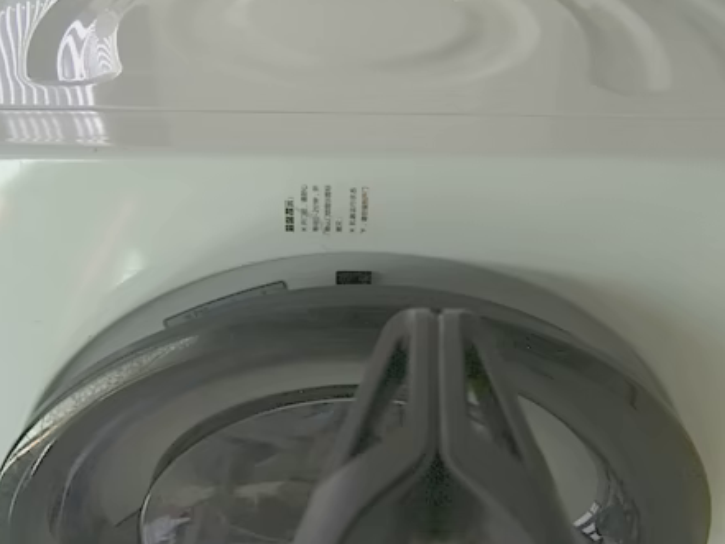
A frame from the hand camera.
**Of the surface at (x=544, y=349) and the surface at (x=688, y=539), which lies nearer to the camera?
a) the surface at (x=688, y=539) b) the surface at (x=544, y=349)**
b)

**Report the depth value at the surface at (x=53, y=530).
a) 49.8 centimeters b) 88.9 centimeters c) 27.9 centimeters d) 15.6 centimeters**
a)

**Taking the surface at (x=55, y=168) as the reference, how far behind it is the surface at (x=178, y=35) in depth?
a) 13.0 centimeters b) 6.6 centimeters**
a)

**In this picture, how far from the camera is the surface at (x=688, y=56)?
a) 102.9 centimeters b) 51.6 centimeters**
b)

**depth of the surface at (x=247, y=449)
a) 51.4 centimeters b) 73.9 centimeters**
a)

**how far the surface at (x=55, y=168) from the surface at (x=247, y=449)
a) 21.0 centimeters b) 44.4 centimeters**
a)

**Find the distance between the surface at (x=688, y=539) and the surface at (x=178, y=35).
a) 7.1 centimeters b) 46.6 centimeters c) 24.9 centimeters d) 13.3 centimeters**
b)

